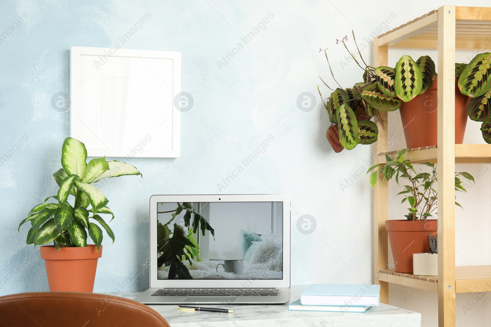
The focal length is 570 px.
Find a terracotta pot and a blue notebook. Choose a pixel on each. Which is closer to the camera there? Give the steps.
Terracotta pot: pixel (428, 117), depth ≈ 136.4 cm
Blue notebook: pixel (325, 307), depth ≈ 119.4 cm
Compare the depths: 119.4 < 136.4
Closer: blue notebook
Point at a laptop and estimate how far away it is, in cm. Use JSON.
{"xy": [219, 250], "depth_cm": 134.3}
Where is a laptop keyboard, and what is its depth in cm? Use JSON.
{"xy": [216, 292], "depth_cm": 130.7}
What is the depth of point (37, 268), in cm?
137.7
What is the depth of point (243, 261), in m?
1.340
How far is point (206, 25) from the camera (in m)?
1.485
